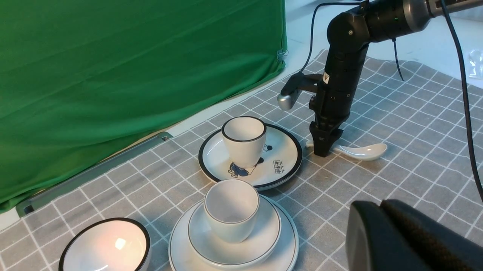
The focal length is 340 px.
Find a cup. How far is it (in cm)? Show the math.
Pixel: (232, 198)
Edge pixels: (224, 240), (236, 179)
Size in pixels = sqrt((236 - 224)^2 + (240 - 179)^2) = 62 px
Real size ≈ 8.2 cm
Distance from the camera = focal length * real size / size in pixels = 340 * 8.2 / 62 = 45.0 cm
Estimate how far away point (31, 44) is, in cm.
51.1
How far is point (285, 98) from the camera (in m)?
0.57
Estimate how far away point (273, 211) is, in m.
0.48
